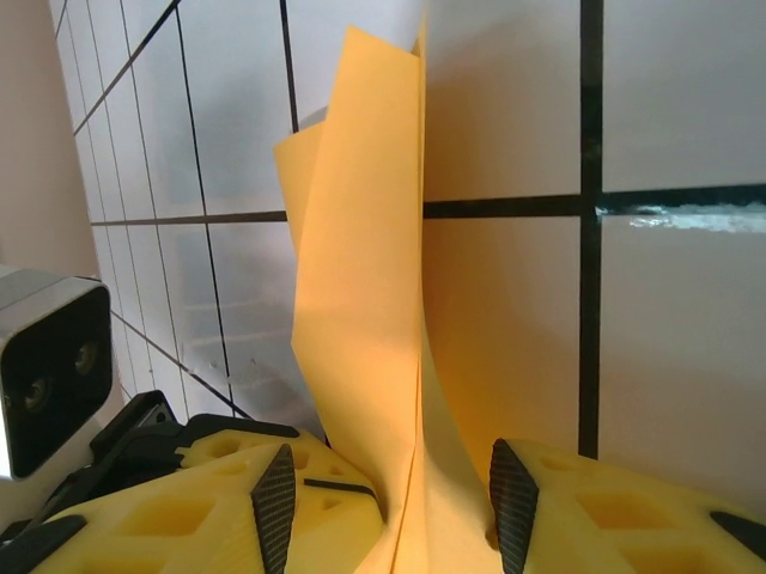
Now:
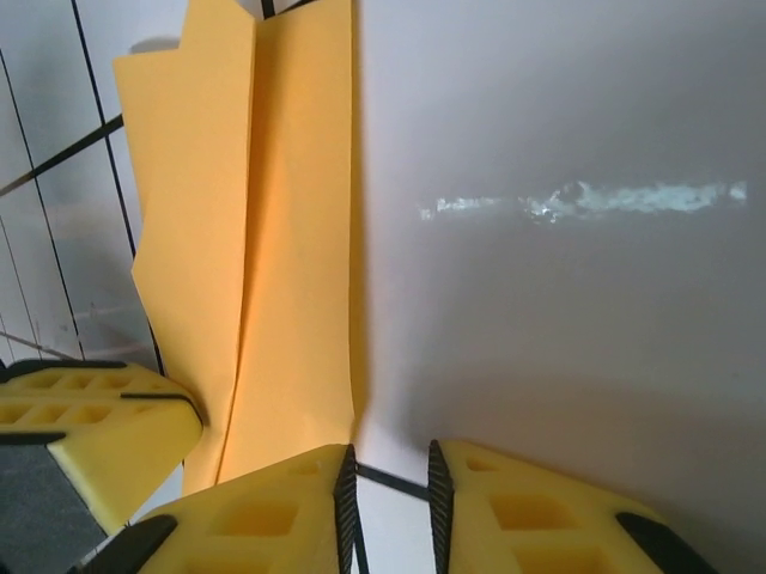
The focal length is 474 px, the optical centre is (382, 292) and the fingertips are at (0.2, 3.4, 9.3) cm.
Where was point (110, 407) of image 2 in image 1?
[297, 499]
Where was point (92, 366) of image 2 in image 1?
[267, 432]
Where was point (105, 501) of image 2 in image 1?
out of view
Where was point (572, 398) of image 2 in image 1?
out of view
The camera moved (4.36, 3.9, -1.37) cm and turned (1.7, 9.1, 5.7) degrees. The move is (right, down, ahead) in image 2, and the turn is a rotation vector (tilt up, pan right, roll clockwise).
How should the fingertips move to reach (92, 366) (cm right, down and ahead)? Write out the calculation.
In image 1: (267, 432)
Lens distortion: small
Without the rotation = (267, 432) rotated by (-1.7, -9.1, -5.7) degrees = (198, 470)
Shift in x = 198 - 92 = 106 px
Pixels from centre = 198 - 382 = -184 px
Depth = (focal length * move right - pixels from centre * move ahead) / shift = (474 * 4.36 - (-184) * (-1.37)) / 106 = (2066.64 - 252.08) / 106 = 1814.56 / 106 = 17.1 cm
Right of the camera = (x - centre x) * depth / focal length = (92 - 382) * 17.1 / 474 = -10.5 cm
Down from the camera = (y - centre y) * depth / focal length = (366 - 292) * 17.1 / 474 = 2.7 cm
From the fingertips = (right, down, depth) - fingertips = (-10.5, 2.7, 17.1) - (0.2, 3.4, 9.3) = (-10.7, -0.7, 7.8) cm
Between the fingers? no
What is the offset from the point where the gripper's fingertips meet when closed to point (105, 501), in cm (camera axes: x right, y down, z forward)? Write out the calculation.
In image 1: out of view, so can't triangulate
Estimated depth: about 13.6 cm
Right of the camera = (x - centre x) * depth / focal length = (105 - 382) * 13.6 / 474 = -7.9 cm
Down from the camera = (y - centre y) * depth / focal length = (501 - 292) * 13.6 / 474 = 6.0 cm
From the fingertips = (right, down, depth) - fingertips = (-7.9, 6.0, 13.6) - (0.2, 3.4, 9.3) = (-8.1, 2.6, 4.3) cm
Between the fingers? no
